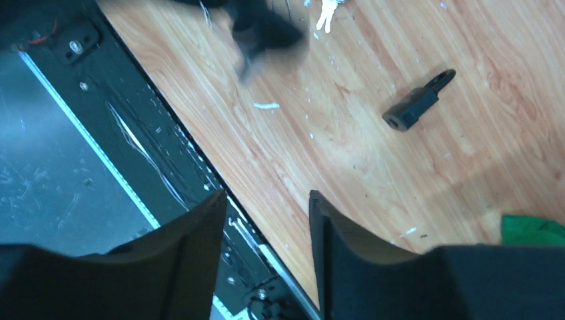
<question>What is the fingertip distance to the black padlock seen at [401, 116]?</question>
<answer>About 224 mm straight-line.</answer>
